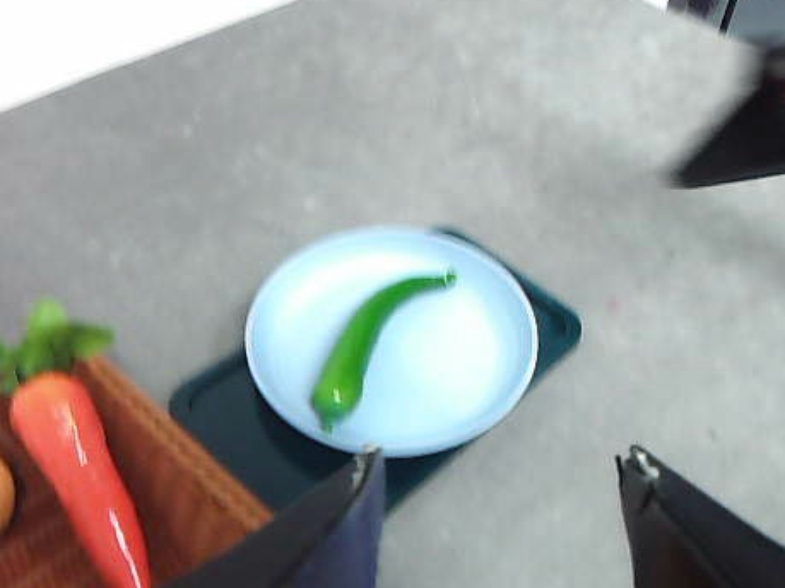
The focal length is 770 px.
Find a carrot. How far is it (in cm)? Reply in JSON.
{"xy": [53, 414], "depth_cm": 42.9}
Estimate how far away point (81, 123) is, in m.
0.702
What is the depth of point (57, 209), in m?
0.631
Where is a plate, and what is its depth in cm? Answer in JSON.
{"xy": [455, 351], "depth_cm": 57.4}
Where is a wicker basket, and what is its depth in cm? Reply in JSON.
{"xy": [38, 580], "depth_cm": 42.7}
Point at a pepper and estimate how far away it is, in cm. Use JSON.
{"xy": [339, 392], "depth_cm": 51.3}
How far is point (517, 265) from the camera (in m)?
0.648
